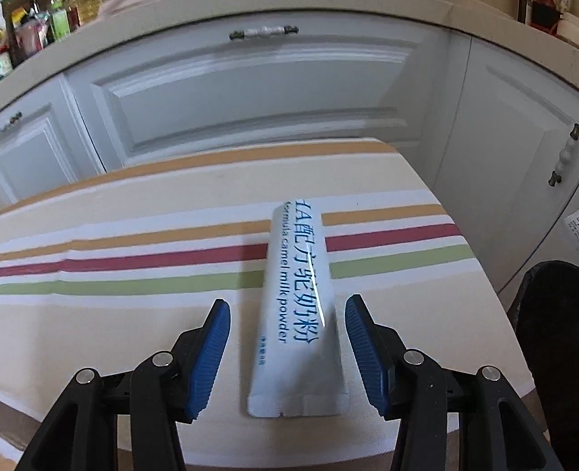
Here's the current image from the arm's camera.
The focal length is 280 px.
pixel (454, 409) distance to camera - 62 mm.
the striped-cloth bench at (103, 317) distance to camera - 135 mm.
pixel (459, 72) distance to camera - 453 mm.
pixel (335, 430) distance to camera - 97 mm.
